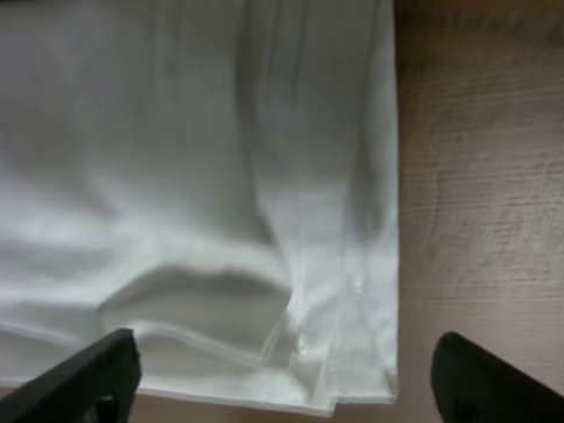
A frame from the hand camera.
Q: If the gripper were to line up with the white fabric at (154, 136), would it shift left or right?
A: left
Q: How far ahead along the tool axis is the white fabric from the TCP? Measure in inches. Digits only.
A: 1.8
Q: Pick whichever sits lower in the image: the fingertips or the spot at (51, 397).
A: the spot at (51, 397)
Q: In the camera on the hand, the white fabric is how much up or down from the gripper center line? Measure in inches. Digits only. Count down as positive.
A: -1.7
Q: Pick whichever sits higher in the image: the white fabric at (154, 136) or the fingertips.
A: the white fabric at (154, 136)
